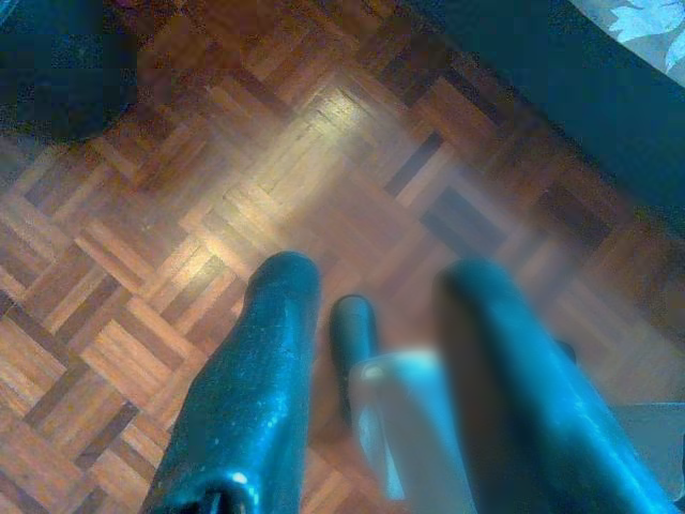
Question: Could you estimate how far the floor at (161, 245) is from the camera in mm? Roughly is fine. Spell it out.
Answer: Six hundred fifty-three millimetres

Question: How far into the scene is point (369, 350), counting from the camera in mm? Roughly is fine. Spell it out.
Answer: Six hundred five millimetres

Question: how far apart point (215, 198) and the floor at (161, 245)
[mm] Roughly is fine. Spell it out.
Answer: One hundred eight millimetres

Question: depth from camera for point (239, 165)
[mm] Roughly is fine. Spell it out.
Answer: Six hundred fifty-nine millimetres

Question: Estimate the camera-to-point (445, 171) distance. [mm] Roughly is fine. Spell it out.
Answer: Six hundred seventy-one millimetres

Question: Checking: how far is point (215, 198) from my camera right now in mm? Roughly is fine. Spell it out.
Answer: Six hundred fifty-seven millimetres

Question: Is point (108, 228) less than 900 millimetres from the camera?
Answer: Yes

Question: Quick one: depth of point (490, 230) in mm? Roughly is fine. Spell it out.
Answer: Six hundred seventy-three millimetres

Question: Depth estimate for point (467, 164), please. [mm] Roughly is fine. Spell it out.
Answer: Six hundred seventy-three millimetres

